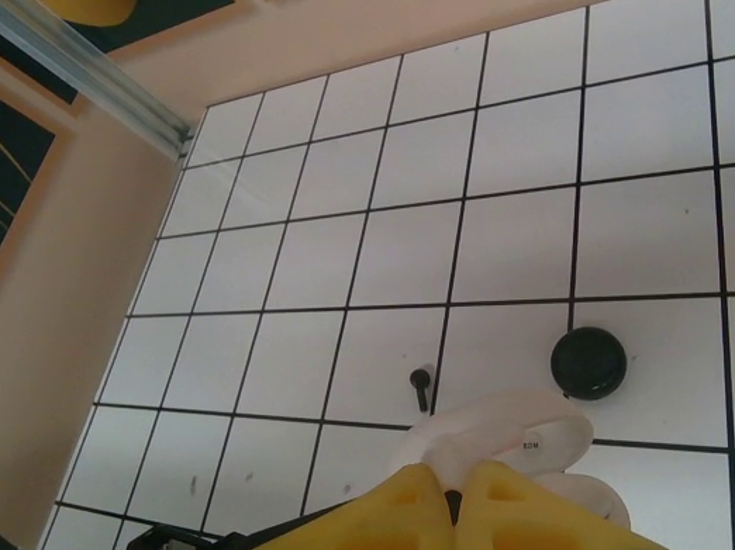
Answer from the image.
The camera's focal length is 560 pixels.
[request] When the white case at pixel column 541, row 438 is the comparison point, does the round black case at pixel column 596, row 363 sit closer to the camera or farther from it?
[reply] farther
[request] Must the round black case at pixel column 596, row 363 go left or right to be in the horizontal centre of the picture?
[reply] left
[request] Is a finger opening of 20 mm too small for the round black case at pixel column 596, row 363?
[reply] Yes
